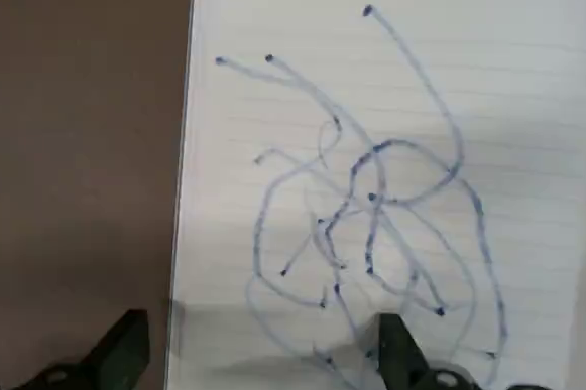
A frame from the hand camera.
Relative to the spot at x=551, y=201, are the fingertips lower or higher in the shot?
Lower
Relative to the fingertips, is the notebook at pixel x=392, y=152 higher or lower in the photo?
Higher
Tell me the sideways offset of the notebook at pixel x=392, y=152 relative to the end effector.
Right by 0.046 m
